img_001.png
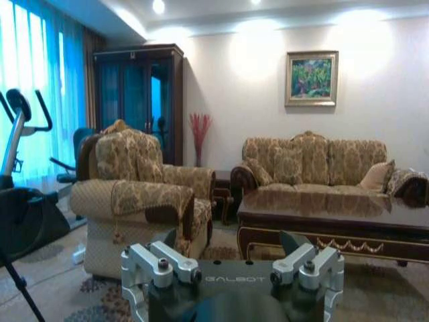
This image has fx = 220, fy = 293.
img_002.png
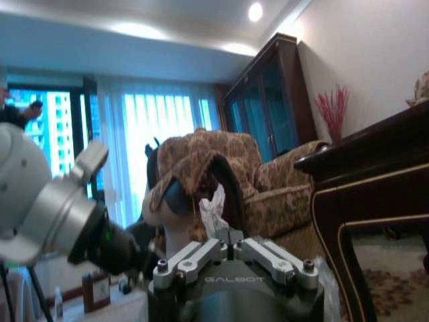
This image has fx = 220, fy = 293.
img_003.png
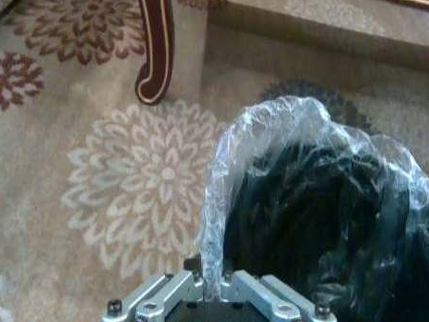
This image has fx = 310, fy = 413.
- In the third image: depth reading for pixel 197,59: 3.3 feet
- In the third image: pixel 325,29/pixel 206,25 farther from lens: Pixel 325,29
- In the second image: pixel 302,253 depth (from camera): 3.6 feet
